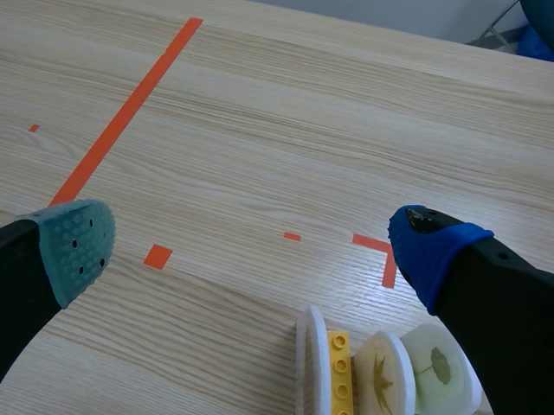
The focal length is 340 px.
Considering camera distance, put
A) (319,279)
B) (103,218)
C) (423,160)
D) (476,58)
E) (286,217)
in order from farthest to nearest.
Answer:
(476,58)
(423,160)
(286,217)
(319,279)
(103,218)

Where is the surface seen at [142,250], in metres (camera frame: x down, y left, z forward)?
(0.040, 0.125, 0.301)

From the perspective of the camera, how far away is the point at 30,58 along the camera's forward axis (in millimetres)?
413

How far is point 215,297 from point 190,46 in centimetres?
32.4

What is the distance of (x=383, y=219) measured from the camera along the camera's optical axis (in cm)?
32.2

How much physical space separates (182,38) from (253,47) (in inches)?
3.74

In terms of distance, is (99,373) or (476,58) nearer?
(99,373)

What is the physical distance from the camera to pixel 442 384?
0.620 feet

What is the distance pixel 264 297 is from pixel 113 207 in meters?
0.166

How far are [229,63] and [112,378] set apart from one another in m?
0.354

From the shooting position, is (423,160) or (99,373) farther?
(423,160)

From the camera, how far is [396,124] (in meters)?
0.376

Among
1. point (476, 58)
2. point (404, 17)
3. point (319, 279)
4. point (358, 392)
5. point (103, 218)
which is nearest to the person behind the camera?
point (103, 218)

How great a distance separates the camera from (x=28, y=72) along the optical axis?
1.320ft

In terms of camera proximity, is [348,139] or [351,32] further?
[351,32]

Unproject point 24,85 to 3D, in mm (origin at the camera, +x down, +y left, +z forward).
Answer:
(-142, 303, 392)

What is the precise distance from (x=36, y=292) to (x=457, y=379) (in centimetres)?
19.8

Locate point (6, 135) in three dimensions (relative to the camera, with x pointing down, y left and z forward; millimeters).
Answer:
(-76, 295, 357)

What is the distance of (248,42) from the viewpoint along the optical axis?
1.429 feet

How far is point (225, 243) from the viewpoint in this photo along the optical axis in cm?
30.6

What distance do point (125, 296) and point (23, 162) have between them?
0.190m

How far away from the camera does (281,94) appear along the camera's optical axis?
39.4cm

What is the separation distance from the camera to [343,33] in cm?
44.8
